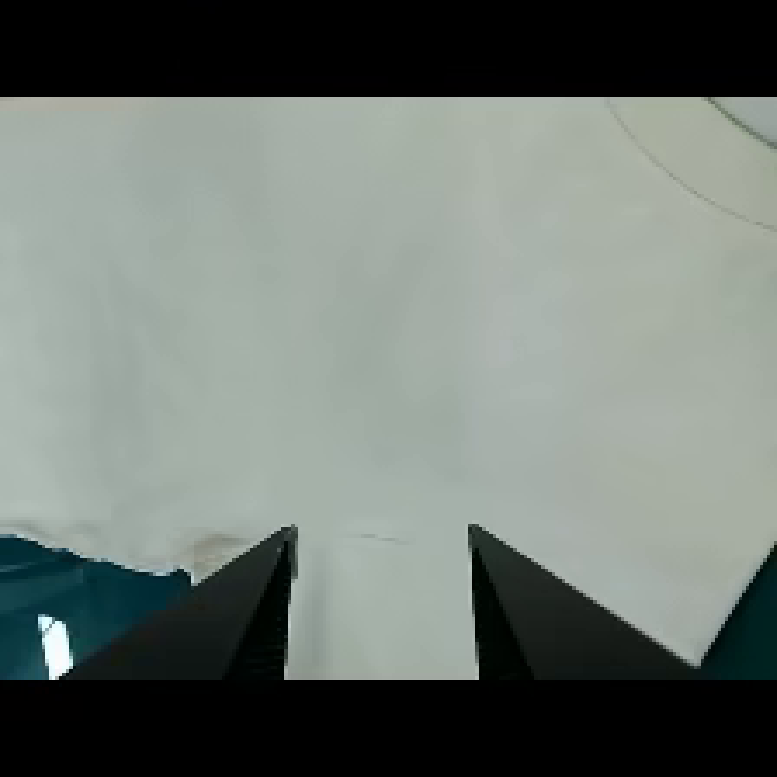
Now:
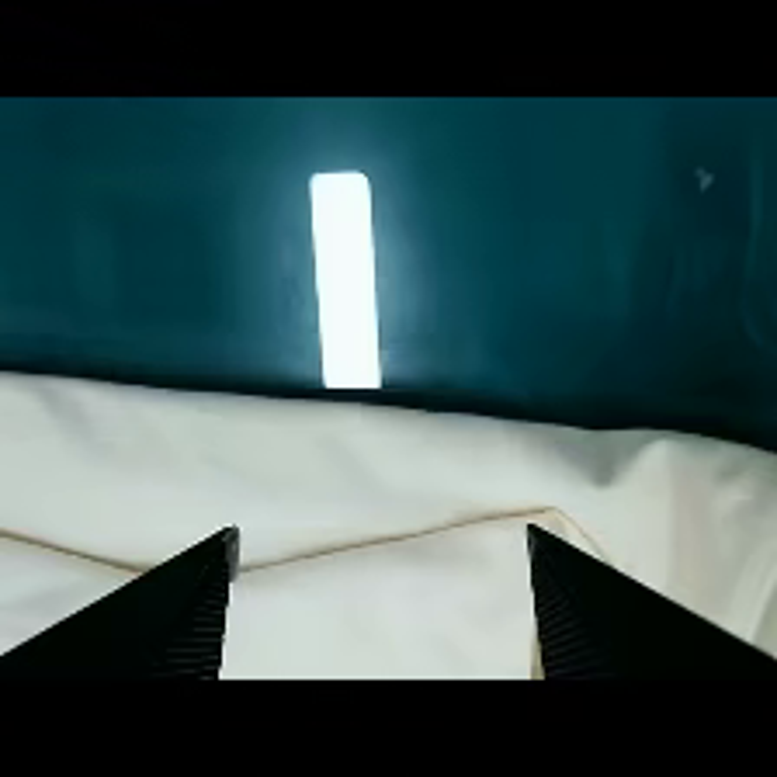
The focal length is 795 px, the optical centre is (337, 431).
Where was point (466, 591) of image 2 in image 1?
[521, 179]
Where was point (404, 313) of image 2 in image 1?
out of view
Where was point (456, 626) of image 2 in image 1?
[512, 221]
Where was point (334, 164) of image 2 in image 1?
out of view
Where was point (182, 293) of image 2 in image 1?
out of view
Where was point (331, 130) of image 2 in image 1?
out of view
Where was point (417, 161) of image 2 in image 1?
out of view
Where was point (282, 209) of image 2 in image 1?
out of view
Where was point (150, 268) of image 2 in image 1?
out of view
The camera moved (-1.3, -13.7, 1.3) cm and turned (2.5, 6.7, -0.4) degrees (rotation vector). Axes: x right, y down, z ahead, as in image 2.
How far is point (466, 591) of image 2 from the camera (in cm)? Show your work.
In image 1: (521, 179)
Lens distortion: small
Without the rotation = (521, 179) rotated by (-2.5, -6.7, 0.4) degrees = (425, 222)
Disparity in y = 222 - 591 = -369 px
Pixels from centre = 222 - 431 = -209 px
Depth = (focal length · move down - pixels from centre · move ahead) / disparity = (795 · (-13.7) - (-209) · 1.3) / (-369) = (-10891.5 - (-271.7)) / (-369) = -10619.8 / (-369) = 28.8 cm
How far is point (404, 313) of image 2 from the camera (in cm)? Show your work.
In image 1: out of view, so can't triangulate
Depth ≈ 27.1 cm
